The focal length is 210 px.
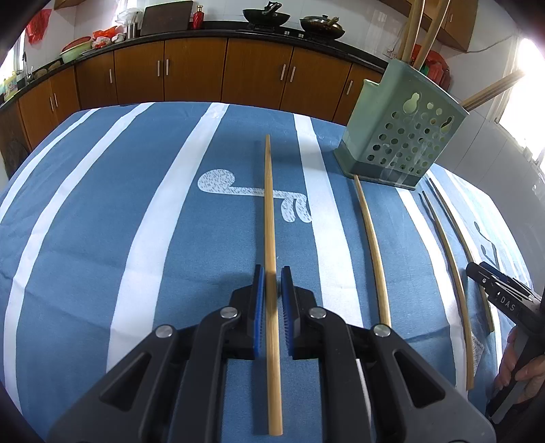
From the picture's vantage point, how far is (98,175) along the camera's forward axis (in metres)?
0.155

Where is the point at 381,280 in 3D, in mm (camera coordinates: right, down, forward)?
(83, 44, 140)

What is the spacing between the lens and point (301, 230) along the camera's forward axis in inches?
6.35

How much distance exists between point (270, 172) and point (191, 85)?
48.91 inches

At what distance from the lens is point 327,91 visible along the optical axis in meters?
1.115

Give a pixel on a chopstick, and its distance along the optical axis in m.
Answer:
(269, 217), 0.156 m

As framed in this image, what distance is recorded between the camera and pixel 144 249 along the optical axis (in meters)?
0.124

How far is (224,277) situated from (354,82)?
1435 mm

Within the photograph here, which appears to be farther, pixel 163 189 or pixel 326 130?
pixel 326 130

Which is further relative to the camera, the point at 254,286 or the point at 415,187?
the point at 415,187

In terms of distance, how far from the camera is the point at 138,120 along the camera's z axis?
228 mm

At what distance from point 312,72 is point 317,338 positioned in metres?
1.359

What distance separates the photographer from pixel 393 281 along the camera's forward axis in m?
0.146

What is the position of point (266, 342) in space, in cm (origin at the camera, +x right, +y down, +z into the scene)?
(-0.3, 6.8, 10.4)

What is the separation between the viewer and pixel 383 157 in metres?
0.205

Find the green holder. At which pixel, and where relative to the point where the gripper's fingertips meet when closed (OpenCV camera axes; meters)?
(398, 136), offset (0.135, -0.126, 0.050)

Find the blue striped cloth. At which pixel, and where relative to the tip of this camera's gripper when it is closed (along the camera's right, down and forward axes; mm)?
(102,238), offset (-127, -23, -11)

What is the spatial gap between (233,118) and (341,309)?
0.264 m

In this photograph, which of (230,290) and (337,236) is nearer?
(230,290)

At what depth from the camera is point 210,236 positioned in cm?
14.3
